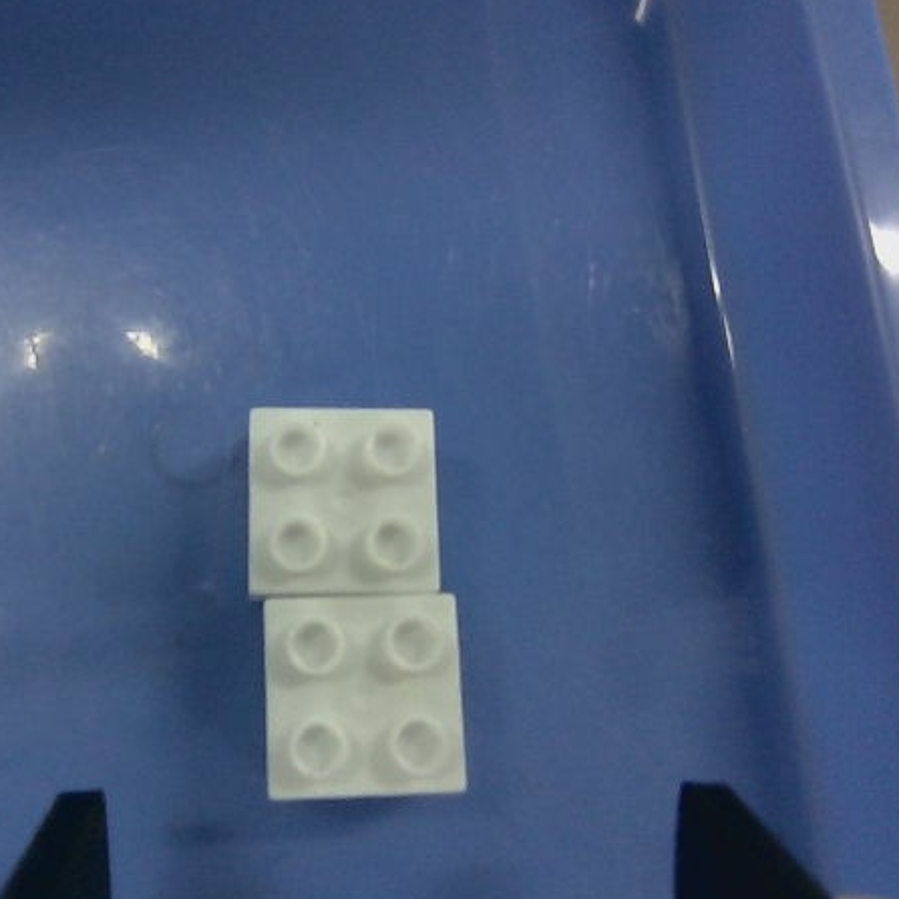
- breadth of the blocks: 3 cm
